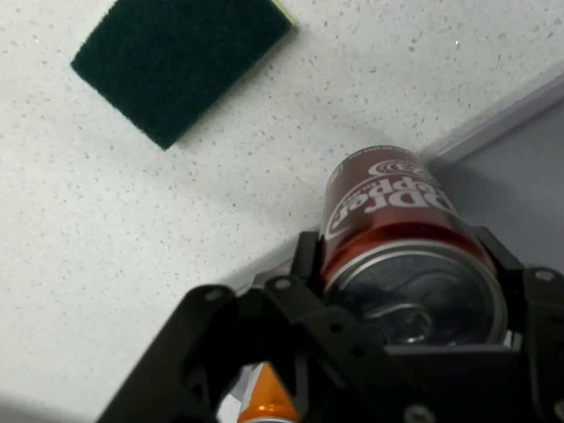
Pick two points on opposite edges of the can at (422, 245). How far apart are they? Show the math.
Actual size ≈ 5.1 cm
Opposite edges: (321, 245), (481, 245)
Size in pixels = 481 − 321 = 160 px
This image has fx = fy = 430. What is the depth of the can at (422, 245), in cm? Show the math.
Distance from the camera = focal length × actual size / size in pixels = 430 × 5.1 / 160 = 13.7 cm
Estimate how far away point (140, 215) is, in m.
0.313
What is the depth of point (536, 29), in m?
0.223
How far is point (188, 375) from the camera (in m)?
0.091
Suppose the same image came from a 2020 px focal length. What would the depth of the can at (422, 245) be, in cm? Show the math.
Distance from the camera = focal length × actual size / size in pixels = 2020 × 5.1 / 160 = 64.4 cm
